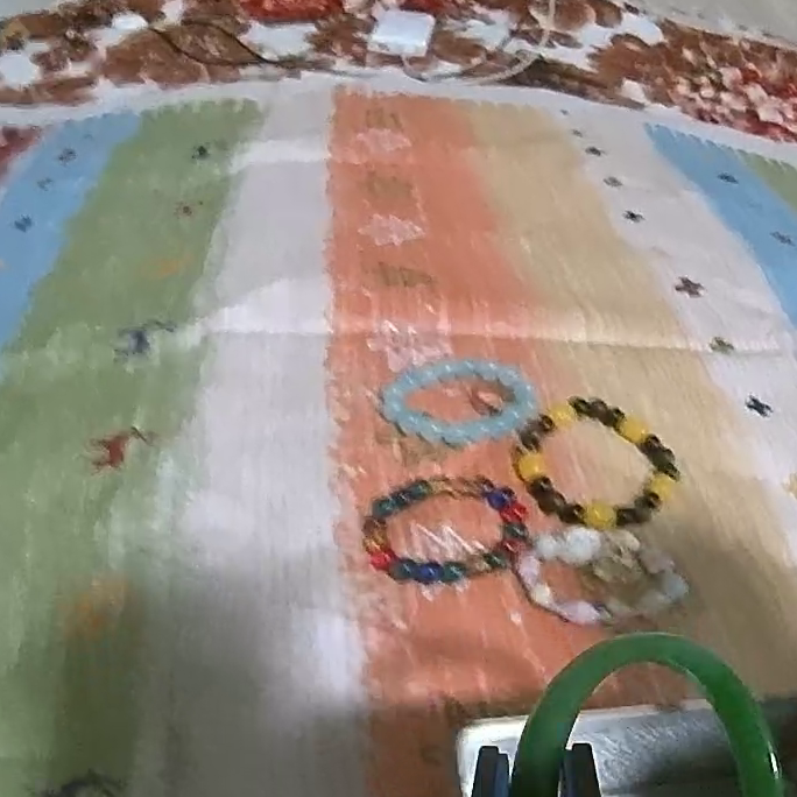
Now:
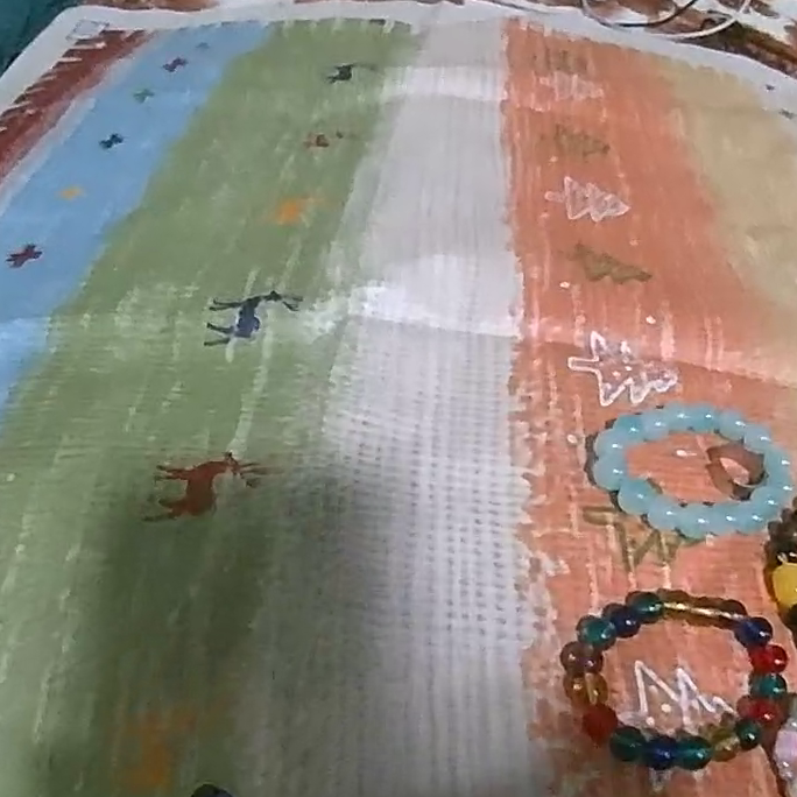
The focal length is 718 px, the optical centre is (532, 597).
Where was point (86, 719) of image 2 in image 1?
[45, 597]
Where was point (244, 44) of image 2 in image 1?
[121, 134]
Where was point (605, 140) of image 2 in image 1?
[409, 180]
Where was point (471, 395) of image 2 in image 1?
[297, 374]
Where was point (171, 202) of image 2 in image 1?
[77, 267]
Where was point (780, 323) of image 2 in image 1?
[540, 297]
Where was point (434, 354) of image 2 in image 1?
[271, 351]
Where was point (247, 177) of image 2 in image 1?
[132, 243]
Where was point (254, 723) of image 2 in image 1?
[156, 582]
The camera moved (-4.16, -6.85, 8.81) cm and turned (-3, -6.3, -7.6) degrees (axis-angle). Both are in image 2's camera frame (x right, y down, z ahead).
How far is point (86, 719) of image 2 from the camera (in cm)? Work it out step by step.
Same point in image 1: (45, 597)
Lens distortion: too large to triangulate
Depth by eye ≈ 16.2 cm
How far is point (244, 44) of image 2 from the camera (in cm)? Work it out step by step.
Same point in image 1: (121, 134)
Lens distortion: too large to triangulate
Depth by eye ≈ 37.7 cm
